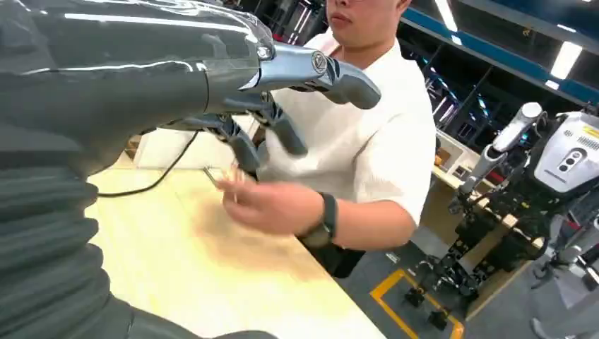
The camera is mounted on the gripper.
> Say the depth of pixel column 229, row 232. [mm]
455mm.
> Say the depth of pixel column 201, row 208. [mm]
466mm.
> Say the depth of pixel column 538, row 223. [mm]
1587mm.
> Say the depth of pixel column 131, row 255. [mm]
335mm.
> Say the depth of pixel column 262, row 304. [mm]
378mm.
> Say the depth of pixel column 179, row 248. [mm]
380mm.
